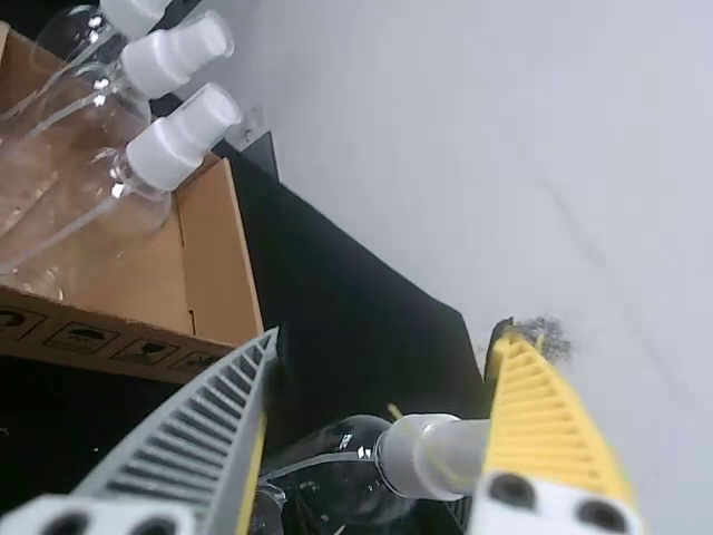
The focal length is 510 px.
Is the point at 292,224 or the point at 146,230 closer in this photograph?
the point at 146,230

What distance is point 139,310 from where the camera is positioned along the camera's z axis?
0.982 feet

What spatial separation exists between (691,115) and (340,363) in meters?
0.637

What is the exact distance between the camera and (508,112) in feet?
3.001

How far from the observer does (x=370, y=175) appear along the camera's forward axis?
112.4 cm

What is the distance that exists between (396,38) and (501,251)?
2.064 feet

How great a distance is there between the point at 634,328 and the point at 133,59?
69.4 cm

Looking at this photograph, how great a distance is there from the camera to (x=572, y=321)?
0.740 metres

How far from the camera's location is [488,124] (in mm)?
937

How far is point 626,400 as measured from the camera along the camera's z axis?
26.15 inches

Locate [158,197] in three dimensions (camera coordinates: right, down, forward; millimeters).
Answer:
(-76, -26, 208)

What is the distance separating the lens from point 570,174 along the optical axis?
0.802 m

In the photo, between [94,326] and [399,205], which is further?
[399,205]

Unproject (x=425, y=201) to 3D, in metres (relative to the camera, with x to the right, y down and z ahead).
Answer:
(0.158, -0.118, 0.990)

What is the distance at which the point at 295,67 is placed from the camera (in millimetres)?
1469

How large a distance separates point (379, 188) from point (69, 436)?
3.006ft

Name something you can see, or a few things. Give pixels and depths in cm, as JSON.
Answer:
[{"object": "cardboard box", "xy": [101, 339], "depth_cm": 22.6}]

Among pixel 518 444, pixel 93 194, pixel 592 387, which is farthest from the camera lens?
pixel 592 387
